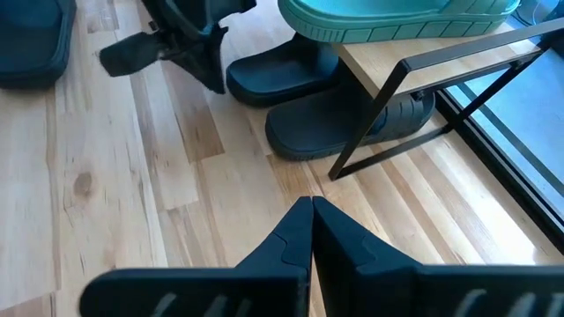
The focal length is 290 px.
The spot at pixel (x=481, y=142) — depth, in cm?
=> 38.5
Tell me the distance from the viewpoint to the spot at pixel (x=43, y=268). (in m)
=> 0.258
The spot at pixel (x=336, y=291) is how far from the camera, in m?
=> 0.073
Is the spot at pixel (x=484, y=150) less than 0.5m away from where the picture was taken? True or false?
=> True
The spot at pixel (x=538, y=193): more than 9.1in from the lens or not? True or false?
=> True
